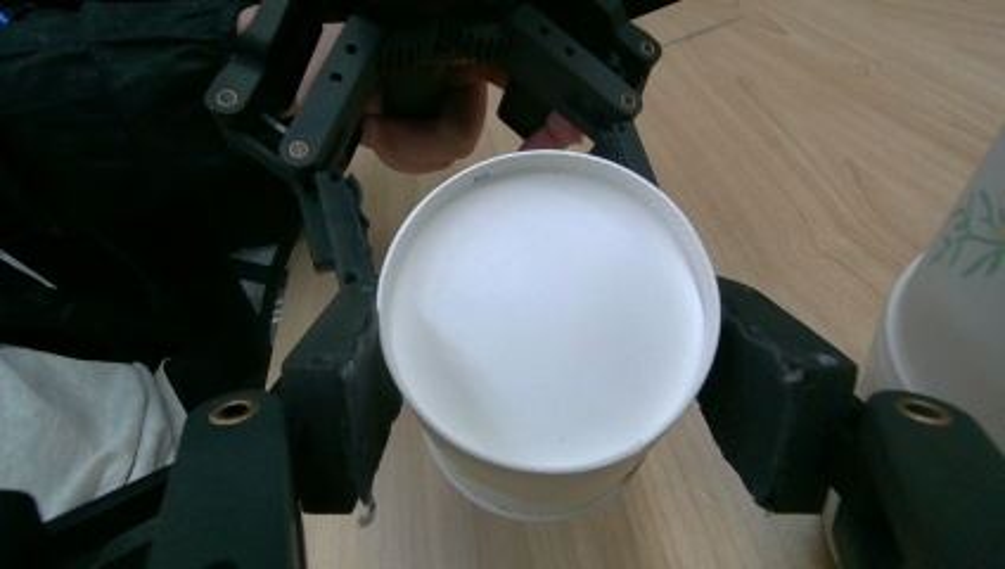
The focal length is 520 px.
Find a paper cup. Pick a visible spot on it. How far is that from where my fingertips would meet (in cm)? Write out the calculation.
Where the fingertips would meet: pixel (542, 314), depth ≈ 11.2 cm
Paper cup: pixel (548, 292), depth ≈ 8.1 cm
Ahead = object depth - fingertip depth = 8.1 - 11.2 = -3.1 cm
Right of the fingertips ≈ -0.1 cm
Down from the fingertips ≈ -0.5 cm
Total distance = √(ahead² + right² + down²) = √((-3.1)² + (-0.1)² + (-0.5)²) = 3.1 cm
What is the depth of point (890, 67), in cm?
32.0
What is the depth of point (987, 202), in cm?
7.7
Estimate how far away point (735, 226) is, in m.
0.27
